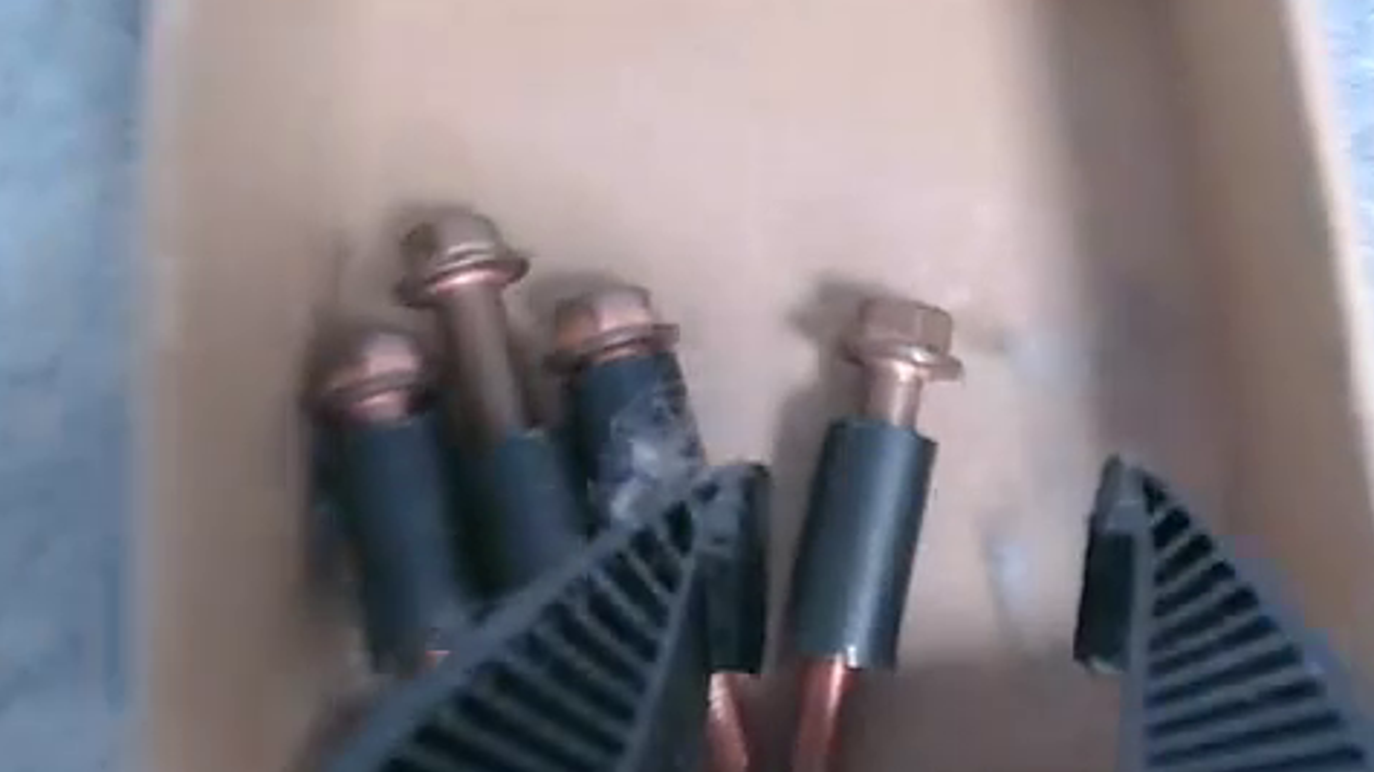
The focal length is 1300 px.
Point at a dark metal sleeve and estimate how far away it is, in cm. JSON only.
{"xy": [857, 547], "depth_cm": 18.8}
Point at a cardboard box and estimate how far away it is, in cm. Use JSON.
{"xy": [779, 13], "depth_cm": 22.7}
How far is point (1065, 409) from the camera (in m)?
0.209
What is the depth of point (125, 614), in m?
0.201
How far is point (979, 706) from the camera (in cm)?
19.7
